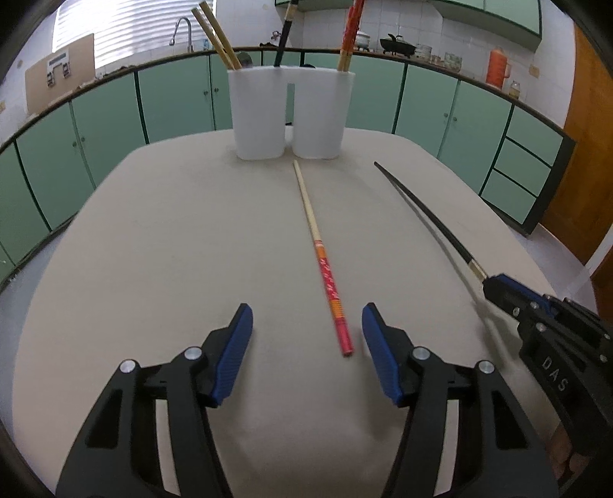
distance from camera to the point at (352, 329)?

Relative to the camera, the point at (352, 329) sits at a depth of 132 millimeters.

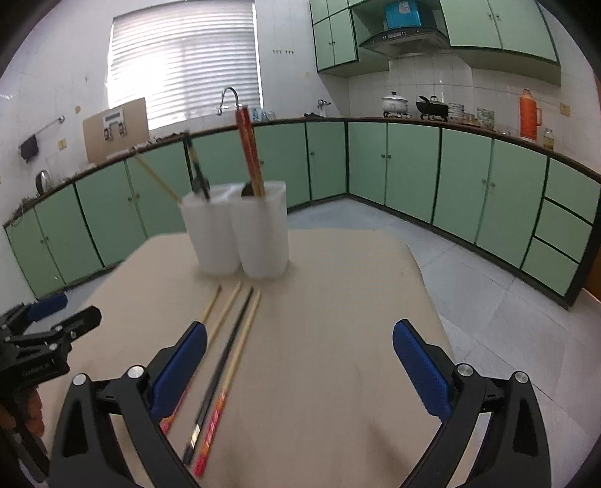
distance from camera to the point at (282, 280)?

Relative to the camera, the point at (282, 280) sits at a depth of 325 millimeters.

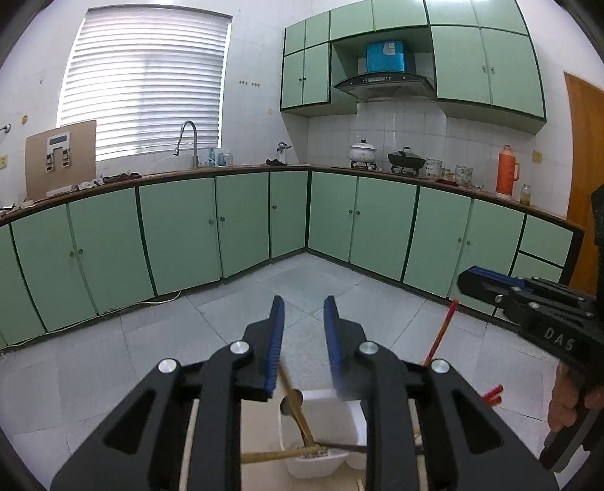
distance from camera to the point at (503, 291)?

Relative to the camera, the point at (503, 291) sits at a depth of 111 millimeters.

